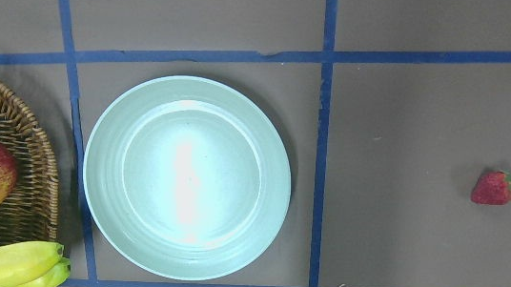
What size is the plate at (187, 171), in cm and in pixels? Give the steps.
Actual span ≈ 19.6 cm
Opposite edges: (84, 178), (290, 178)
Span in the image = 290 - 84 = 206 px
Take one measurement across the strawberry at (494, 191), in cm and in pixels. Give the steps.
Actual span ≈ 3.0 cm
Opposite edges: (494, 172), (494, 204)
Span in the image = 204 - 172 = 32 px
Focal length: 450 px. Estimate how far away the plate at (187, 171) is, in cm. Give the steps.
Depth = focal length × actual span / span in the image = 450 × 19.6 / 206 = 42.8 cm
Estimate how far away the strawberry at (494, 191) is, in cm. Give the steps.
Depth = focal length × actual span / span in the image = 450 × 3.0 / 32 = 42.2 cm
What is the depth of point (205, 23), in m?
0.401
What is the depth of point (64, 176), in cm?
45.5
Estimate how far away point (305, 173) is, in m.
0.436
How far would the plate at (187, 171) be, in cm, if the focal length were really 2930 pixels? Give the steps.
Depth = focal length × actual span / span in the image = 2930 × 19.6 / 206 = 278.8 cm
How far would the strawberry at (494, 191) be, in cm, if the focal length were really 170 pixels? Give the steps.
Depth = focal length × actual span / span in the image = 170 × 3.0 / 32 = 15.9 cm
